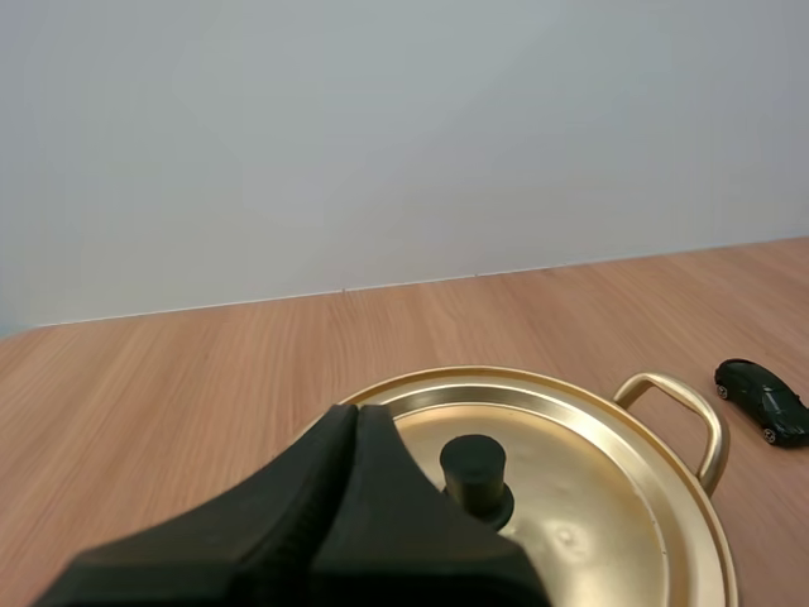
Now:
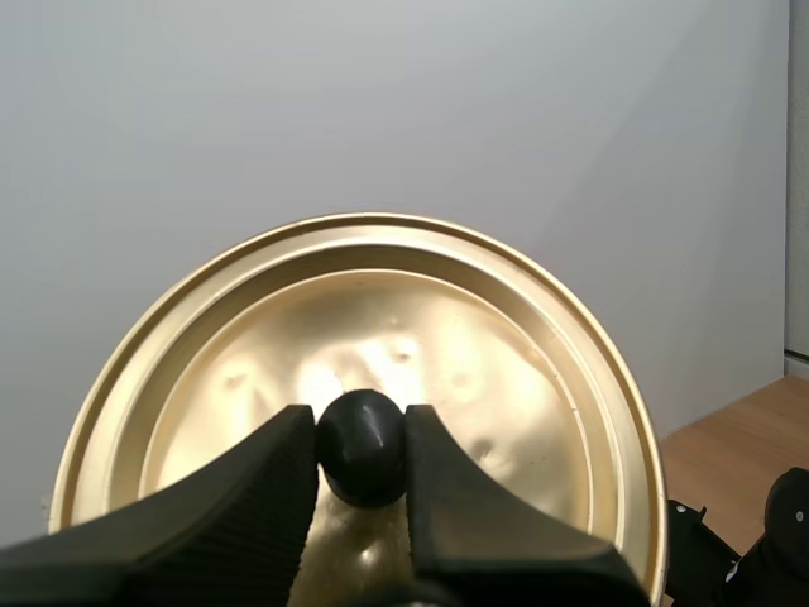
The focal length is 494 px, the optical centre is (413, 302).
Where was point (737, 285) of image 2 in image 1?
out of view
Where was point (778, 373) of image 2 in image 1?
out of view
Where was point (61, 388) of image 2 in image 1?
out of view
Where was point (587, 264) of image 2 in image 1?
out of view
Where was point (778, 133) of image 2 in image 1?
out of view
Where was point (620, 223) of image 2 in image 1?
out of view
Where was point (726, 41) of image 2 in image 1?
out of view
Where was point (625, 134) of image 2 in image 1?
out of view
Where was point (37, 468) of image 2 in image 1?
out of view
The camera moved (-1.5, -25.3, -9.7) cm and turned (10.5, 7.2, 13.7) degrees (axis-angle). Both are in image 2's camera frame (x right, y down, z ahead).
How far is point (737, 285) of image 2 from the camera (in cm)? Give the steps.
In image 1: out of view, so can't triangulate
Estimated depth: about 67.7 cm
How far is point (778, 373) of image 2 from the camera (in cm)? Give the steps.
In image 1: out of view, so can't triangulate
Estimated depth: about 75.7 cm
